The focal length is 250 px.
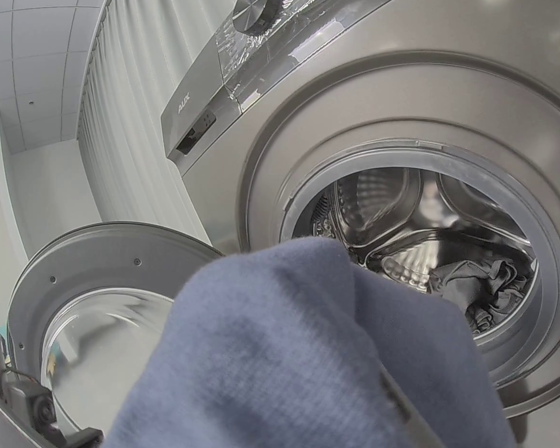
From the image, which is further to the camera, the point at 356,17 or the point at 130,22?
the point at 130,22

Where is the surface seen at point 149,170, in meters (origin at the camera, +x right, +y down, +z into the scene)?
(-0.998, -0.385, 1.780)

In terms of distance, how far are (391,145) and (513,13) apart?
5.36 inches

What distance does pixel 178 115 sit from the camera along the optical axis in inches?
14.26

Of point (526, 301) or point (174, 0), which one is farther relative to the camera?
point (174, 0)

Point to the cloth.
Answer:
(286, 392)

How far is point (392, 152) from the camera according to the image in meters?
0.181

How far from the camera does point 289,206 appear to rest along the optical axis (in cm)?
28.6

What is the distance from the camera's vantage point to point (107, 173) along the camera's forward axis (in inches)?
111.36

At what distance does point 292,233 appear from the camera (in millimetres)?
300

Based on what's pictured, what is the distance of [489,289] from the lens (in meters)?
0.328

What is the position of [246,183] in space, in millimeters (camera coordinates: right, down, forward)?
(-44, -52, 323)

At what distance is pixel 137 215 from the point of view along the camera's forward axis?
91.67 inches

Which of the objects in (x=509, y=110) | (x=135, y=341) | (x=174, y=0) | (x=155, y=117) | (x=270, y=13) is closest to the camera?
(x=509, y=110)

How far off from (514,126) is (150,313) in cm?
43.4

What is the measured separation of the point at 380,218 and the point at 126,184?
254.2 cm

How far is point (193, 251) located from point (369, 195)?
15.26 inches

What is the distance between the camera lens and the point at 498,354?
0.678 feet
